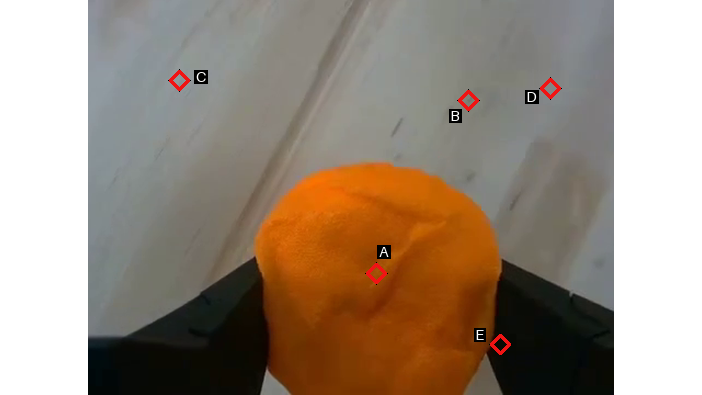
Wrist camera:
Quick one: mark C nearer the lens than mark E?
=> no
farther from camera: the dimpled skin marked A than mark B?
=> no
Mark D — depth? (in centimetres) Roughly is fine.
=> 17
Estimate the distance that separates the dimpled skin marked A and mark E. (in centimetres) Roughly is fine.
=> 4
